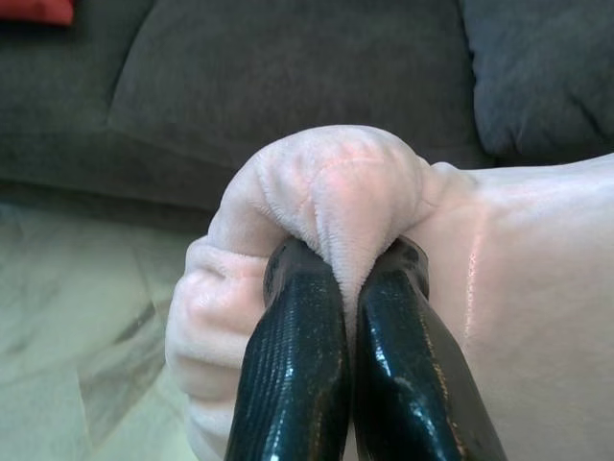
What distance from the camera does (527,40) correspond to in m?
0.42

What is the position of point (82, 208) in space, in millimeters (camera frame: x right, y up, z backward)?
(-530, 40, -892)

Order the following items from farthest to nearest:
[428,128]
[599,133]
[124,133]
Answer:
1. [124,133]
2. [428,128]
3. [599,133]

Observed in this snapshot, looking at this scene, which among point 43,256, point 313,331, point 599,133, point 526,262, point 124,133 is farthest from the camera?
point 43,256

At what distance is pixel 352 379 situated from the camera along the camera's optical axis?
2.52 inches

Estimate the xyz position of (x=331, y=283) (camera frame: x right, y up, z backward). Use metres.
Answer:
(0.004, -0.010, -0.067)

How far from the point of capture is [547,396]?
9.2 cm

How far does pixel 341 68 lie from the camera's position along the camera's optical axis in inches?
18.74

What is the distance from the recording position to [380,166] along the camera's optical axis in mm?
85

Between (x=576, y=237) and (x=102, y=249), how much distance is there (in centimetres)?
90.8

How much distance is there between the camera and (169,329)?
0.356ft

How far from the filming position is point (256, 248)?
102 millimetres

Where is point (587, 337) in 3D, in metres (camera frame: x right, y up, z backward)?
(0.066, -0.027, -0.092)

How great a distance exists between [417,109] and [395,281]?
1.416 feet

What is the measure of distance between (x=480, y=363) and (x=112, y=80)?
0.58 m

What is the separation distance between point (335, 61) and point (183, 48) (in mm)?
208

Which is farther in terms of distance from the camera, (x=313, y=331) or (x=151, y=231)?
(x=151, y=231)

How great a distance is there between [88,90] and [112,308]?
441mm

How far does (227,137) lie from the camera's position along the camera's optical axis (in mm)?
504

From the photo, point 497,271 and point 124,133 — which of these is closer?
point 497,271

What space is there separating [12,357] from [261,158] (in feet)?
2.88

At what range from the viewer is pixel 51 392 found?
0.68m

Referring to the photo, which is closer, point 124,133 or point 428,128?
point 428,128
